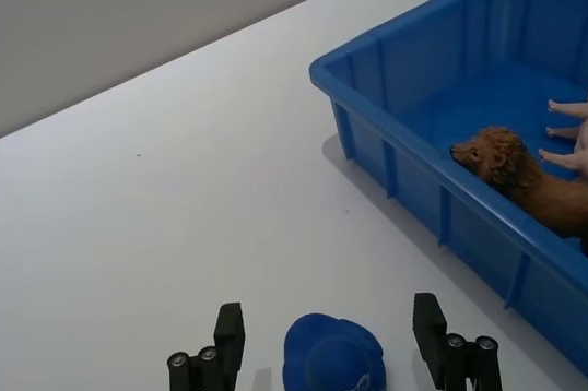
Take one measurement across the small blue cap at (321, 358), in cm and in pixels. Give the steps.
True span: about 4.2 cm
Edge pixels: (283, 360), (383, 355)
Span in pixels = sqrt((383 - 283)^2 + (360 - 355)^2) = 100 px
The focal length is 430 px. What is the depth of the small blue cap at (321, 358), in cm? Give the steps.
Depth = focal length * true span / span in pixels = 430 * 4.2 / 100 = 18.1 cm
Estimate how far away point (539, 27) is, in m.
0.300
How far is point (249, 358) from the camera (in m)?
0.218
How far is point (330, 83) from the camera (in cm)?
24.2
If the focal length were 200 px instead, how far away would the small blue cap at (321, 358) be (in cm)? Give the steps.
Depth = focal length * true span / span in pixels = 200 * 4.2 / 100 = 8.4 cm
